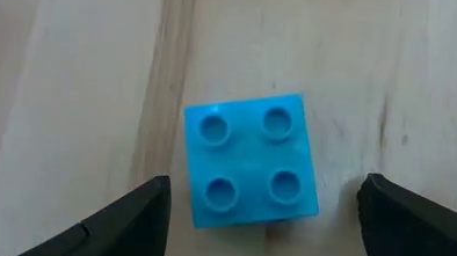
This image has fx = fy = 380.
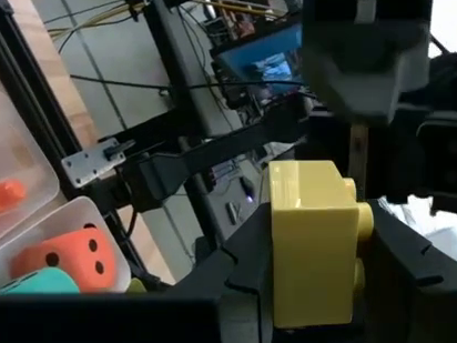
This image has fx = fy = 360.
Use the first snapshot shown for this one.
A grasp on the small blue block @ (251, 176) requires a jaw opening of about 31 millimetres.
